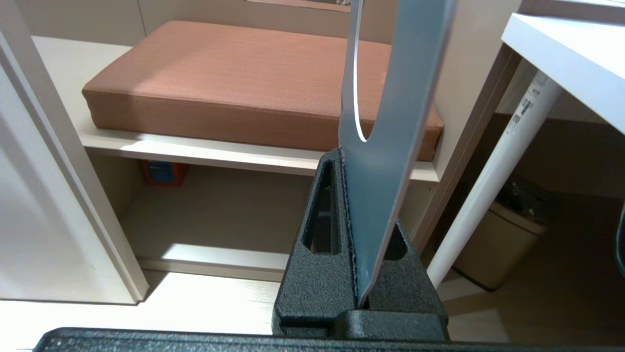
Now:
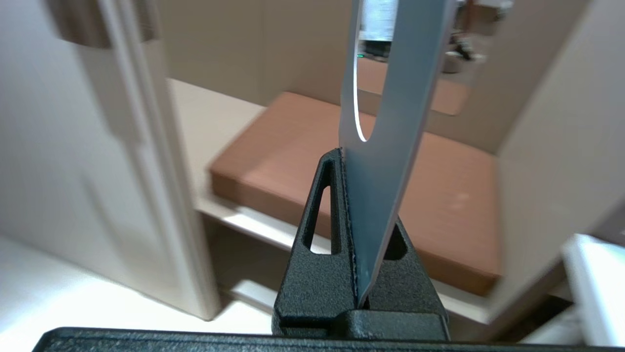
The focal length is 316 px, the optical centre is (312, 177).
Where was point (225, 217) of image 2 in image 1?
[123, 146]
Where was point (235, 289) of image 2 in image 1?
[163, 257]
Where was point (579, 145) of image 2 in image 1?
out of view
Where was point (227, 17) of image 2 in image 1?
out of view
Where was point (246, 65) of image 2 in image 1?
out of view
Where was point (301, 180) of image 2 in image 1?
[210, 82]
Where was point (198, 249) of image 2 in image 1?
[93, 190]
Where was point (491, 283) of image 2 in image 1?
[437, 141]
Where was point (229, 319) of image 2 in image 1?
[163, 295]
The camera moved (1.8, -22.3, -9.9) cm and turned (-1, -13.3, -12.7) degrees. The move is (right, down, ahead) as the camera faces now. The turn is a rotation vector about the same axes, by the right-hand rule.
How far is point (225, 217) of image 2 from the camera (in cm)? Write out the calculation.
Match in image 1: (123, 146)
Lens distortion: small
Without the rotation = (123, 146) rotated by (1, 13.3, 12.7) degrees = (221, 114)
Parallax in y = 114 - 217 = -103 px
Pixels from centre = 114 - 177 = -63 px
Depth = (focal length × move down - pixels from centre × move ahead) / parallax = (316 × (-22.3) - (-63) × (-9.9)) / (-103) = (-7046.8 - 623.7) / (-103) = -7670.5 / (-103) = 74.5 cm
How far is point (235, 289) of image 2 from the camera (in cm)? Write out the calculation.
Match in image 1: (163, 257)
Lens distortion: small
Without the rotation = (163, 257) rotated by (1, 13.3, 12.7) degrees = (233, 221)
Parallax in y = 221 - 289 = -68 px
Pixels from centre = 221 - 177 = 44 px
Depth = (focal length × move down - pixels from centre × move ahead) / parallax = (316 × (-22.3) - 44 × (-9.9)) / (-68) = (-7046.8 - (-435.6)) / (-68) = -6611.2 / (-68) = 97.2 cm
